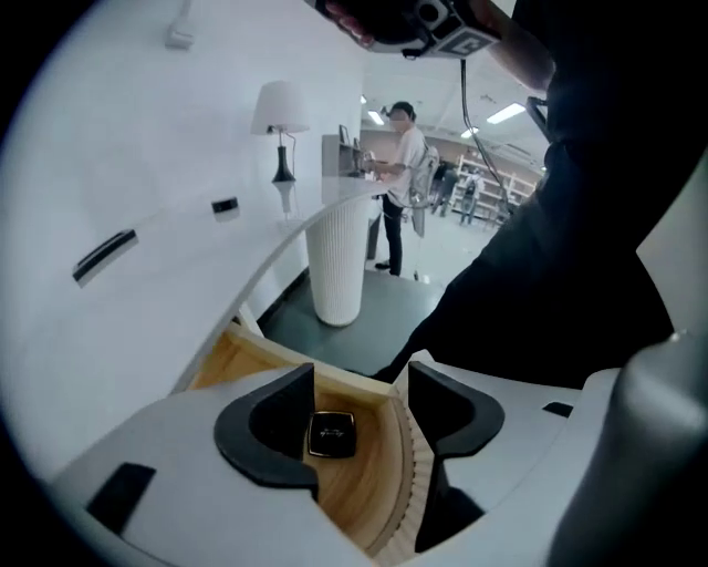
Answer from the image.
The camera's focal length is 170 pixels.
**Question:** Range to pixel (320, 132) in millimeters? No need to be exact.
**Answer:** approx. 940 mm

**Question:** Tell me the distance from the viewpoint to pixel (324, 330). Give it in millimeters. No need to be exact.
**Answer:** approx. 932 mm

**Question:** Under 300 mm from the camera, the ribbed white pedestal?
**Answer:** nope

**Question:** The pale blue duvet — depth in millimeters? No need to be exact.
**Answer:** not in view

